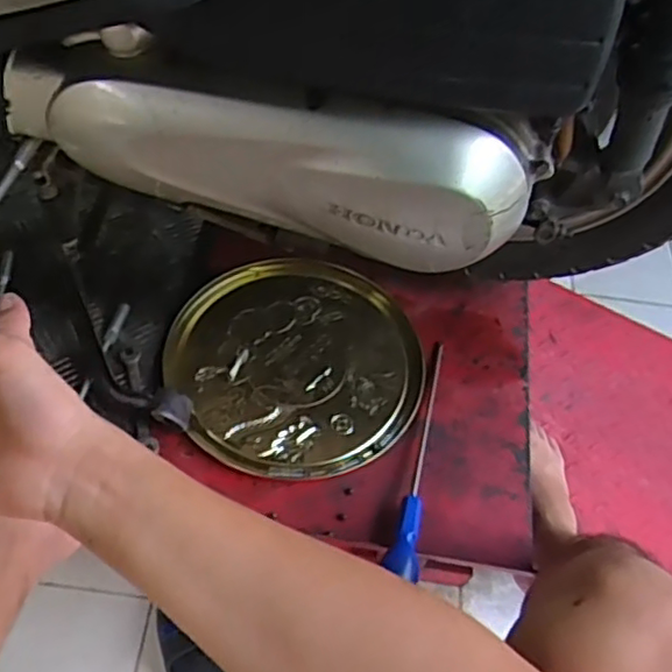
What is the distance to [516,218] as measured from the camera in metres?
0.509

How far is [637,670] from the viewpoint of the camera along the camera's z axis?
0.324 m

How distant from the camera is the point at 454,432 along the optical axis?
0.707 meters

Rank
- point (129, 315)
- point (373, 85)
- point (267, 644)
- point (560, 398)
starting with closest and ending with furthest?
1. point (267, 644)
2. point (373, 85)
3. point (129, 315)
4. point (560, 398)

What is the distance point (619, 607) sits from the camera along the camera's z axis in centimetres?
33.9

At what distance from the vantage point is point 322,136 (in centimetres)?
46.8

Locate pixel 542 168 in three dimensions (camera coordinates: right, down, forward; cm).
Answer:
(14.7, -12.0, 49.8)

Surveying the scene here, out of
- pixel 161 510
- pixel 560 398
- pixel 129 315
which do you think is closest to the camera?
pixel 161 510

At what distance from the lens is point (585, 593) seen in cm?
35.1

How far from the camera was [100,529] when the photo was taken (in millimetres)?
349

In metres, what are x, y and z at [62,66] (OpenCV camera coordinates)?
(-0.182, -0.179, 0.465)

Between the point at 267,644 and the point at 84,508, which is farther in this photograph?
the point at 84,508

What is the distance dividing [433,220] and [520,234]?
0.206 m

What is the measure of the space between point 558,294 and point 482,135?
59.5 centimetres

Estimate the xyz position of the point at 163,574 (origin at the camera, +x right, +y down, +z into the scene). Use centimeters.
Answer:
(-8.4, 11.7, 34.0)

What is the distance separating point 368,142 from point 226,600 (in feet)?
0.974

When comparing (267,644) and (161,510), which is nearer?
(267,644)

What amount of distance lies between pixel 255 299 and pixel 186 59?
13.43 inches

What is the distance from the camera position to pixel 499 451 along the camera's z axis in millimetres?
698

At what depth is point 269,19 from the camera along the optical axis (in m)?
0.377

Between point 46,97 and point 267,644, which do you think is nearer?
point 267,644

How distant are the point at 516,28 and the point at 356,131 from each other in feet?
0.396

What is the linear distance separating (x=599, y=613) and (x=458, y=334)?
45.1 centimetres
